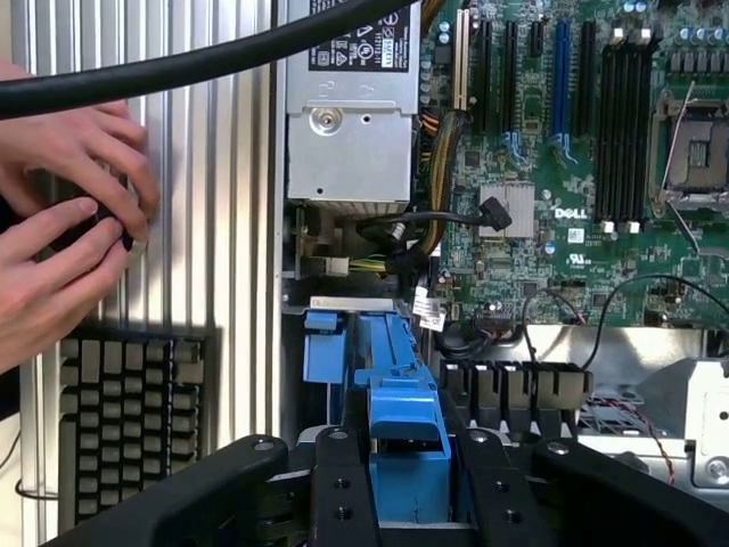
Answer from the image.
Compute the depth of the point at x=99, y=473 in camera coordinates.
~38.6 cm
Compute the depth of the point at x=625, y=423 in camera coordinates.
~32.2 cm
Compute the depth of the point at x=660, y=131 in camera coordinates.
~36.3 cm
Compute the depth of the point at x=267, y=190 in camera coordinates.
~39.2 cm
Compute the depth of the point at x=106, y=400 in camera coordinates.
~38.0 cm
